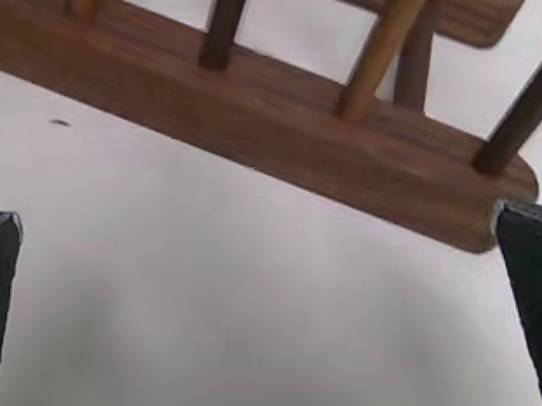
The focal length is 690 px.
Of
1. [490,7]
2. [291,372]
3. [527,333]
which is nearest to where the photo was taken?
[527,333]

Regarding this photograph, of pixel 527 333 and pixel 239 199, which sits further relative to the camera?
pixel 239 199

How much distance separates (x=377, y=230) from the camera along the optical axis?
0.17 m

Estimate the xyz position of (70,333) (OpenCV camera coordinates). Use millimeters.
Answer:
(-38, 25, 128)

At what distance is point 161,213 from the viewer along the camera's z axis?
0.16 metres

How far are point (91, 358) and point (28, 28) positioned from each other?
8.9cm

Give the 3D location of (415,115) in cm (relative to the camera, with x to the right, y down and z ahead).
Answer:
(3.7, -2.3, 18.2)

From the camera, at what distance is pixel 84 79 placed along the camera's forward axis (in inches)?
6.75

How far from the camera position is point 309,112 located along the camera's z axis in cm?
17.1

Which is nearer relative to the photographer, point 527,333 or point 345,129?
point 527,333

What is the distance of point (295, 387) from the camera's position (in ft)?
0.45

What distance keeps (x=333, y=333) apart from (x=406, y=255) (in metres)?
0.03

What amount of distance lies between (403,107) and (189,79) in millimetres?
57

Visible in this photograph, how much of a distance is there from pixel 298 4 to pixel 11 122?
0.392 feet

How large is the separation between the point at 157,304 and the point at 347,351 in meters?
0.04

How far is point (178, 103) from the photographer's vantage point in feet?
0.56

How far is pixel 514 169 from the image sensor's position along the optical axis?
0.587ft

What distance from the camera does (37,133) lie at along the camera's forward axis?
0.542ft

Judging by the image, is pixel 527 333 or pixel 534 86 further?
pixel 534 86

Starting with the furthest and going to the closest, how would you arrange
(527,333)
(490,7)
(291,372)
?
(490,7) > (291,372) > (527,333)

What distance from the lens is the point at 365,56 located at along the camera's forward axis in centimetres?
16.1

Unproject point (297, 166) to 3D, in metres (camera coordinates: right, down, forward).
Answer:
(0.006, -0.009, 0.174)
